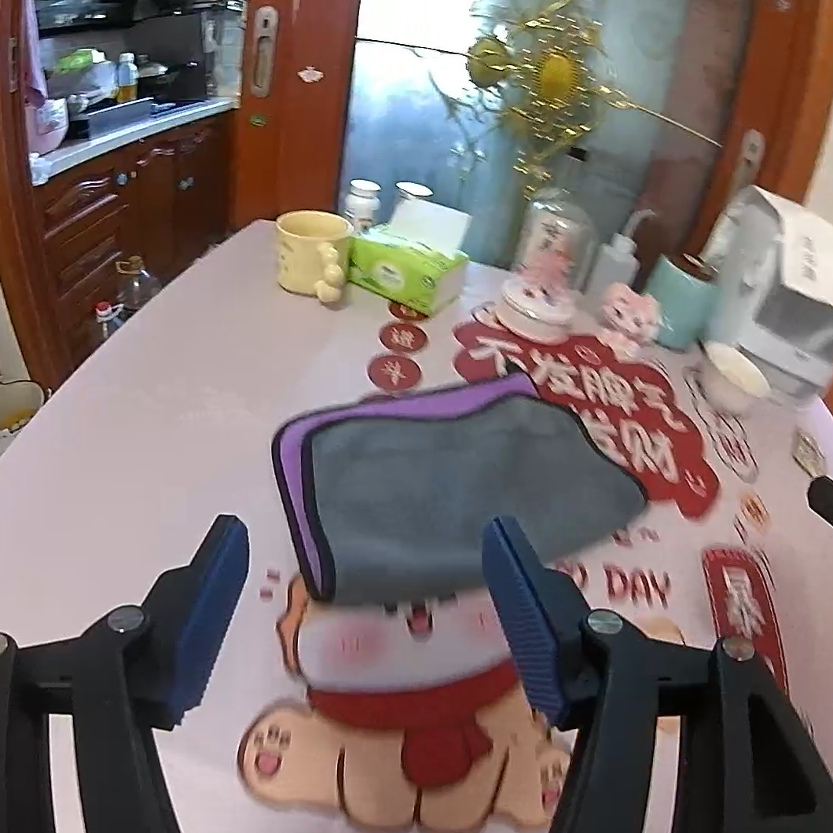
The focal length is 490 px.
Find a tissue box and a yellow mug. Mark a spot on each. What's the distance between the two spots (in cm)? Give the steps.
Tissue box: at (394, 266), depth ≈ 57.6 cm
Yellow mug: at (312, 238), depth ≈ 53.1 cm
Difference across the image ≈ 10.0 cm
Depth difference = 57.6 - 53.1 = 4.5 cm
Straight-line distance = sqrt(difference across the image^2 + depth difference^2) = sqrt(10.0^2 + 4.5^2) = 11.0 cm
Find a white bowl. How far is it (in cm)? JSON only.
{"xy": [735, 383], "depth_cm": 49.3}
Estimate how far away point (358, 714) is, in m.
0.247
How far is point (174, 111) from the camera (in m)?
1.543
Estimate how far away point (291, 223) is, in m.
0.576
